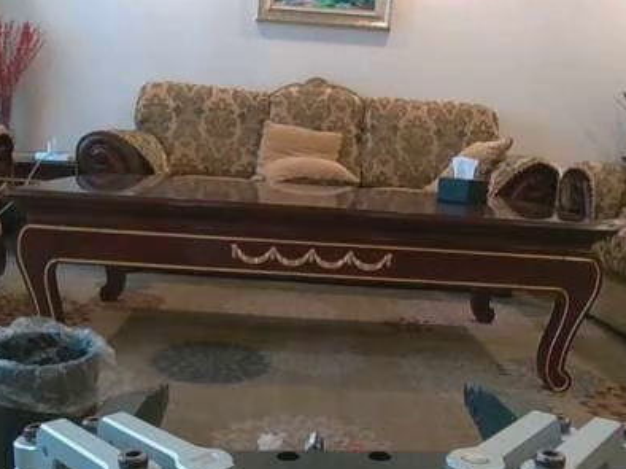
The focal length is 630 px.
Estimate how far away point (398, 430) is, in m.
1.553
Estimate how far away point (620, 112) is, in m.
3.797
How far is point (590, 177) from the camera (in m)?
2.632
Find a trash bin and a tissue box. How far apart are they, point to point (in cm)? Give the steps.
Trash bin: at (35, 368), depth ≈ 112.0 cm
Tissue box: at (452, 189), depth ≈ 207.9 cm
Gap in the image plane ≈ 108.7 cm
Depth gap = 207.9 - 112.0 = 95.9 cm
Total distance = √(gap in the image plane² + depth gap²) = √(108.7² + 95.9²) = 145.0 cm
